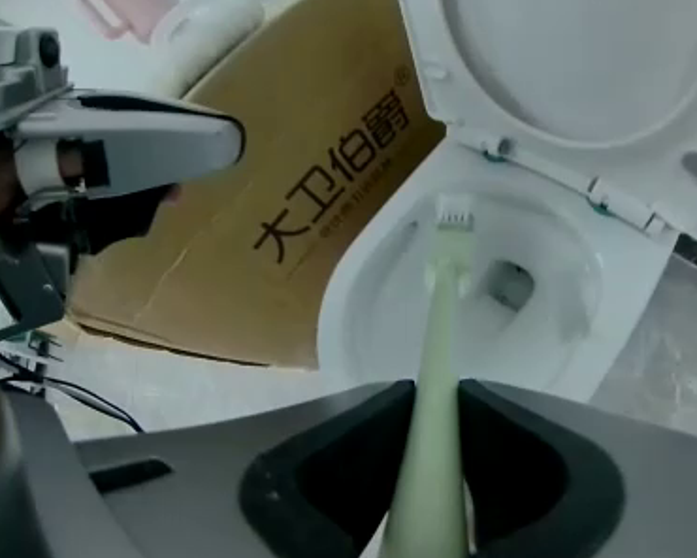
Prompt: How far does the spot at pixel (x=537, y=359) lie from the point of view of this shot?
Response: 34.9 cm

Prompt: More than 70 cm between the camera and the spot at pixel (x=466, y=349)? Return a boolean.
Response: false

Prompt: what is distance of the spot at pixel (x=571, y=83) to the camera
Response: 16.3 cm

